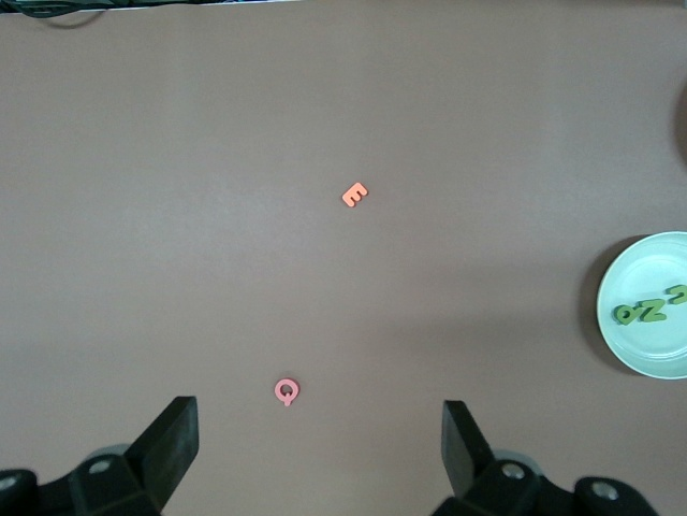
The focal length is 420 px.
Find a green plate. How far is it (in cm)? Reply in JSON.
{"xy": [649, 268], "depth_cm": 56.7}
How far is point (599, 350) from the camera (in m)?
0.581
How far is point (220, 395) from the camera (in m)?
0.598
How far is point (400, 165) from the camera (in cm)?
57.5
